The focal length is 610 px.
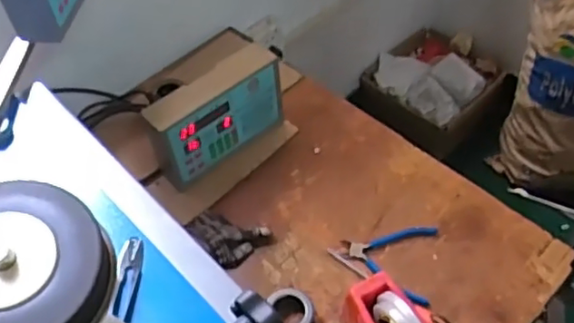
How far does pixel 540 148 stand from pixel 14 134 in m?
1.239

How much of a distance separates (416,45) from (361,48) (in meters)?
0.261

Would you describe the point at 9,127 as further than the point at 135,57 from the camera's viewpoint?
No

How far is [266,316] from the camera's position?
559 mm

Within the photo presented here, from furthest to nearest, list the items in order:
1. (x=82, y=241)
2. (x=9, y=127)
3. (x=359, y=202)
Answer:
1. (x=359, y=202)
2. (x=9, y=127)
3. (x=82, y=241)

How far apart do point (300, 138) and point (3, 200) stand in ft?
2.095

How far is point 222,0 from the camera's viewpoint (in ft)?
3.884

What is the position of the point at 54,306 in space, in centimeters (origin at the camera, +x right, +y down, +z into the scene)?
(-15.8, 9.8, 41.2)

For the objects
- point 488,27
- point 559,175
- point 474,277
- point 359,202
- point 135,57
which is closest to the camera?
point 474,277

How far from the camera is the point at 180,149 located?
0.915m

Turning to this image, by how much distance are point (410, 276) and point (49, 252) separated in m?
0.580

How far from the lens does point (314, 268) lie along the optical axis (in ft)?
2.934

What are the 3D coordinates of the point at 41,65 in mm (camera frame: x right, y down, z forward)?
(-374, -146, 923)

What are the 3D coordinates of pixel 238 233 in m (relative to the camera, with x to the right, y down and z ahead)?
(-0.072, 0.108, 0.905)

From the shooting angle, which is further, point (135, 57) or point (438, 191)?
point (135, 57)

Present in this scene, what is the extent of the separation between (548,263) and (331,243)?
0.312m

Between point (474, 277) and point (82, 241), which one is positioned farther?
point (474, 277)

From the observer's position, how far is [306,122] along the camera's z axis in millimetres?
1062

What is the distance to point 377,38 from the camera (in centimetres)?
172.3

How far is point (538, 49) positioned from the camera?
1400mm

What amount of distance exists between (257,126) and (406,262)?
0.325m

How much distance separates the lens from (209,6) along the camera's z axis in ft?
3.825

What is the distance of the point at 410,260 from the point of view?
892 millimetres
